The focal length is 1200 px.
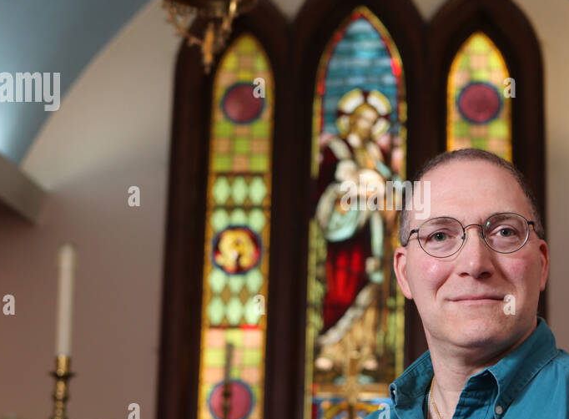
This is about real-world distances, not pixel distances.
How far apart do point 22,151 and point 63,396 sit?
2537 millimetres

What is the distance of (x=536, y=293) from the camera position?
1488 millimetres

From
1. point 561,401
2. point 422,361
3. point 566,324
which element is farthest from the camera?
point 566,324

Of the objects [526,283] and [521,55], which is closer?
[526,283]

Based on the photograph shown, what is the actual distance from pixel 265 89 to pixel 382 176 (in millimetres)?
828

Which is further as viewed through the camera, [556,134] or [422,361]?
[556,134]

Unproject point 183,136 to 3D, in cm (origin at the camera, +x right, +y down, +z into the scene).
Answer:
(-55, -40, 662)

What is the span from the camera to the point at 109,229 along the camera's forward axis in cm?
653

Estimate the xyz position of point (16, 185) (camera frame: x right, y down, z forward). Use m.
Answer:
(-1.36, -0.12, 6.27)

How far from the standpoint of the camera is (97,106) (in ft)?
22.2

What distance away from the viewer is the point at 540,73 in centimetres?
647

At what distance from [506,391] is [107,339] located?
511cm

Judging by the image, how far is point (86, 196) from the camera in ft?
21.7

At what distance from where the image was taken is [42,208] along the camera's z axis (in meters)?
6.60

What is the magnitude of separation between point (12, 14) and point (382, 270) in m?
2.28

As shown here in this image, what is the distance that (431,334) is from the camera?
4.94ft

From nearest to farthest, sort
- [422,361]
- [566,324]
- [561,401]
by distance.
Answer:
[561,401] < [422,361] < [566,324]

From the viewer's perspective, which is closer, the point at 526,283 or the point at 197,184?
the point at 526,283

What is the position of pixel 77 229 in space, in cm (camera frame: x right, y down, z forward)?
(-111, 11, 654)

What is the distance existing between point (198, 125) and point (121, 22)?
2.48 ft

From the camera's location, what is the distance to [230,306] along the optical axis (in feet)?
21.2

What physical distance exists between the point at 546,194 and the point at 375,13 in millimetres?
1449

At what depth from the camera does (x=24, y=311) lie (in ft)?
21.3
